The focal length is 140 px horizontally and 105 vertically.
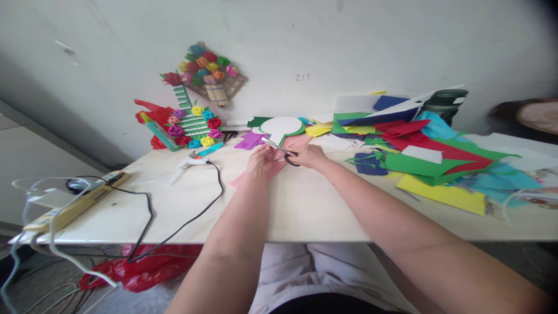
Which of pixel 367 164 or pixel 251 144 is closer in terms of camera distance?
pixel 367 164

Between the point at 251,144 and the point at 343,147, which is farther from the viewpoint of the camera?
the point at 251,144

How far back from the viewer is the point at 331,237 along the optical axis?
230mm

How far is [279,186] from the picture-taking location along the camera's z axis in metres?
0.34

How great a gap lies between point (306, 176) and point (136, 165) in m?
0.65

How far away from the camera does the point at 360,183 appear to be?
0.809ft

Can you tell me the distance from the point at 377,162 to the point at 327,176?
19.0 centimetres

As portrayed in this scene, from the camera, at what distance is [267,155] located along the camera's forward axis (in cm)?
40.9

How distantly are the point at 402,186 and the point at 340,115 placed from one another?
20.00 inches

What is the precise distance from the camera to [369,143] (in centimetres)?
45.6

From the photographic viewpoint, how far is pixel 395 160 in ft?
1.18

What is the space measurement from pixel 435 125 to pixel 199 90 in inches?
36.66

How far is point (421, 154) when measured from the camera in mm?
359

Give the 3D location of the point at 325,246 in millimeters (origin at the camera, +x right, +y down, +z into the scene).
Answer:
(138, 323, 364)

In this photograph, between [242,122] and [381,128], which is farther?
[242,122]

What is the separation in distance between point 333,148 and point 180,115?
65.1 centimetres

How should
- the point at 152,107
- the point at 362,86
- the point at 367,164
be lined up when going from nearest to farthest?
the point at 367,164 → the point at 152,107 → the point at 362,86

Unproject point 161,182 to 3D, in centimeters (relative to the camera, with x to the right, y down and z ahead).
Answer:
(-34.7, 10.9, 42.1)

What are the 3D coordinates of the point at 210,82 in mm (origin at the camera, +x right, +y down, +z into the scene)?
(-266, -410, 572)

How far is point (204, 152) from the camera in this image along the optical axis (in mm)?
556

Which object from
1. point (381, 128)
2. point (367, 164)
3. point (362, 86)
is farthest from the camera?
point (362, 86)

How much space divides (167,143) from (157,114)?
16.8cm

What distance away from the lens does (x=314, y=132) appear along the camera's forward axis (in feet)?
1.92
